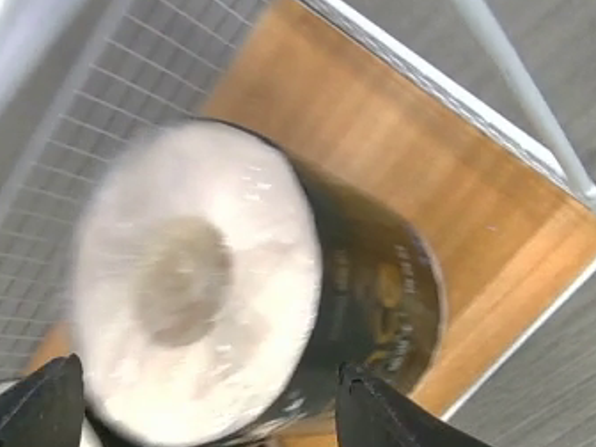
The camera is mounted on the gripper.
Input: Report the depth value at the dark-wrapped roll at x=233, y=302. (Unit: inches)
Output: Around 7.7 in.
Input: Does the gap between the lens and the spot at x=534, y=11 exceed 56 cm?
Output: No.
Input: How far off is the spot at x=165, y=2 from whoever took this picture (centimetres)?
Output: Around 40.0 cm.
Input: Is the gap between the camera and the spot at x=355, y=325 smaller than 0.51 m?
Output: Yes.
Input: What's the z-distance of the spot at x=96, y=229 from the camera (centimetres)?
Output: Around 22.5 cm.
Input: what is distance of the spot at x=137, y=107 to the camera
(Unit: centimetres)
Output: Around 39.9 cm.
